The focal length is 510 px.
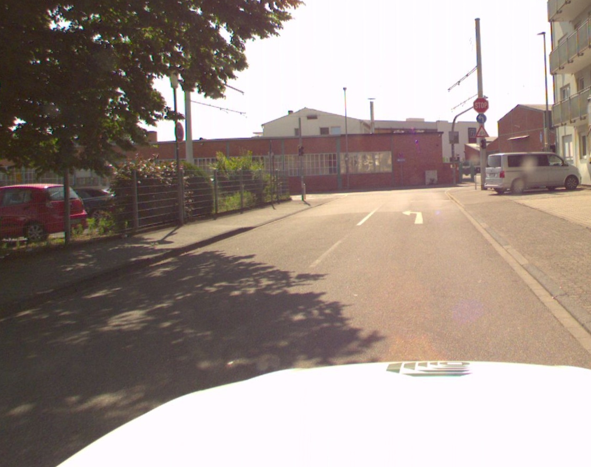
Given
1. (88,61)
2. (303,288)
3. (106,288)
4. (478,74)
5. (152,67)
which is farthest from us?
(478,74)

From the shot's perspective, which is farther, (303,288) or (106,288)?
(106,288)

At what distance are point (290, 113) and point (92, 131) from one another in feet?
189

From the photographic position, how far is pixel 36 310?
24.4 feet

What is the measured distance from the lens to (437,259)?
8351 mm

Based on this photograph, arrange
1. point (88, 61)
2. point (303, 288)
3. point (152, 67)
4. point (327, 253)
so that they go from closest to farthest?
1. point (303, 288)
2. point (327, 253)
3. point (152, 67)
4. point (88, 61)

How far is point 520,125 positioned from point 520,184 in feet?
143

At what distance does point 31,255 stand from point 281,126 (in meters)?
56.5

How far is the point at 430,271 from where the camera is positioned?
7.48 m

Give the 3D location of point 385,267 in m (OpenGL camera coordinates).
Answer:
(1.45, -0.53, -8.05)

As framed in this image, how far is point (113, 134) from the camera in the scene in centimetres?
1462

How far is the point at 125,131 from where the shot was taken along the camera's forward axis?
1459 centimetres

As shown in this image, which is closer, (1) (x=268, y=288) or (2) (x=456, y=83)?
(1) (x=268, y=288)

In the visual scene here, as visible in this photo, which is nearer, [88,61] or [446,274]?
[446,274]

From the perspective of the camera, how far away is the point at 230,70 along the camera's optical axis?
12.4 m

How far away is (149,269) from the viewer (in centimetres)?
997

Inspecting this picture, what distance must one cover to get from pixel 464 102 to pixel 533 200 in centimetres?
1575

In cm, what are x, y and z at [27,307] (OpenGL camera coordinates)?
(-318, -84, -758)

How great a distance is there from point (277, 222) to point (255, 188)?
775 cm

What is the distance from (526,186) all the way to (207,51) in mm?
16053

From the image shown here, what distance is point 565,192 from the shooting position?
20343 millimetres

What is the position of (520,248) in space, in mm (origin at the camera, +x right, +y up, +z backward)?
(4011, -318, -8608)

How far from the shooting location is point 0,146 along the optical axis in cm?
1151
